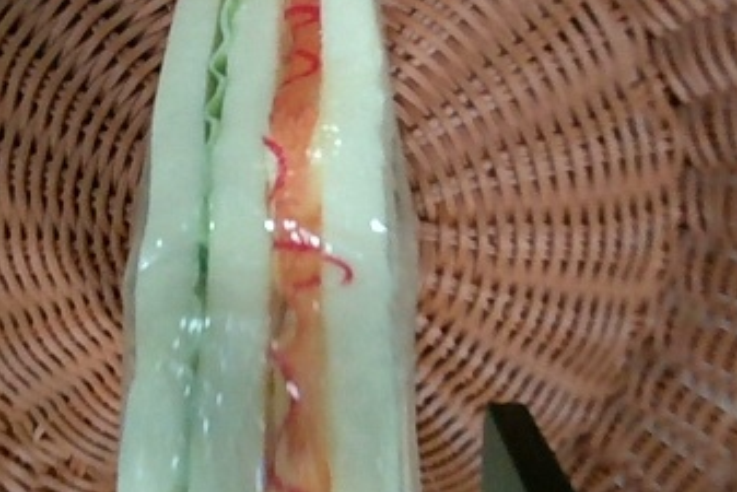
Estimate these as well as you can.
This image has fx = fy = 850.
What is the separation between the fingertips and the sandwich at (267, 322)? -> 27 mm
